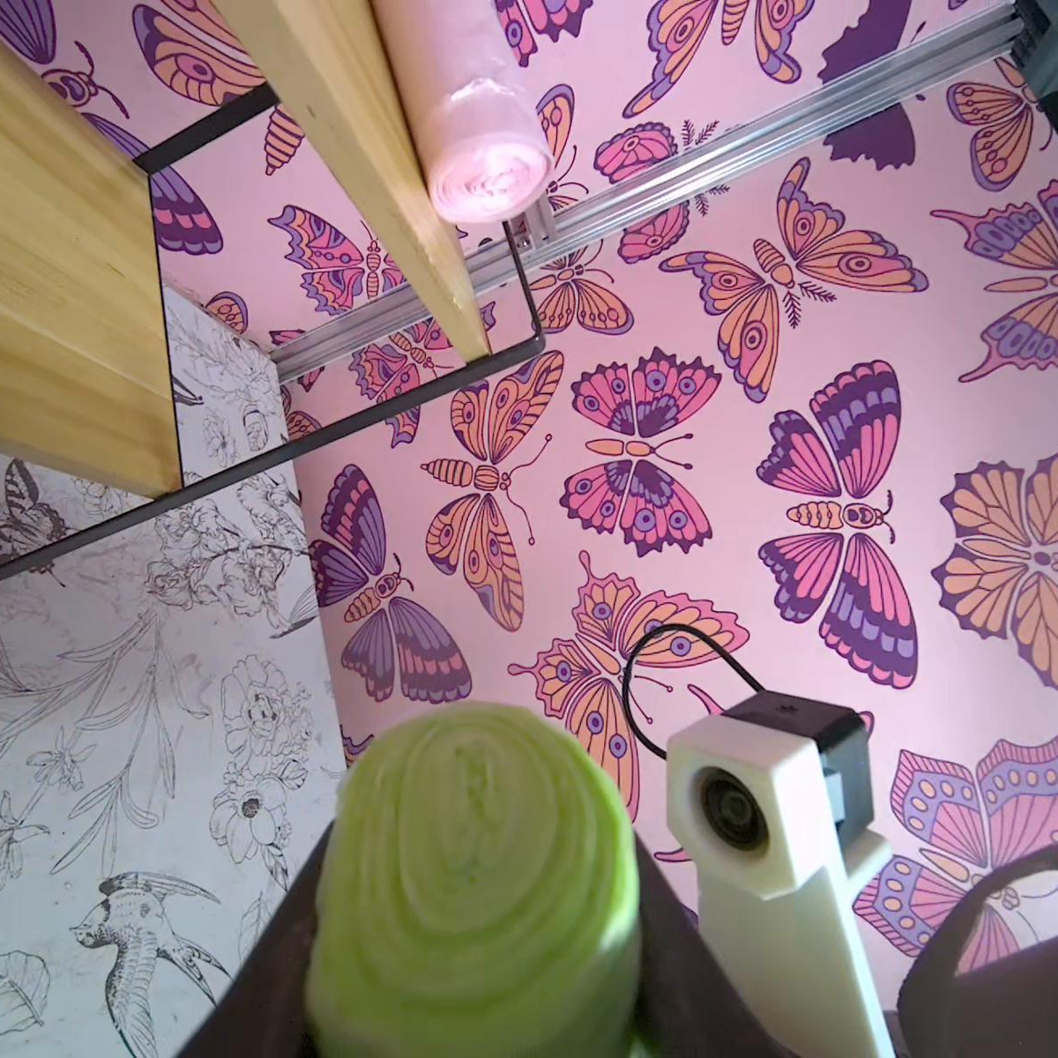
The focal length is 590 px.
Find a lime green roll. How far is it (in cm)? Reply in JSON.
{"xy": [480, 935], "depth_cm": 6.5}
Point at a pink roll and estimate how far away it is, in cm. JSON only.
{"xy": [480, 141], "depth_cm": 21.8}
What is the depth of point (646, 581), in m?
0.678
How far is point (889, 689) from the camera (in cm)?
59.4
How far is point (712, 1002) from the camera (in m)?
0.062
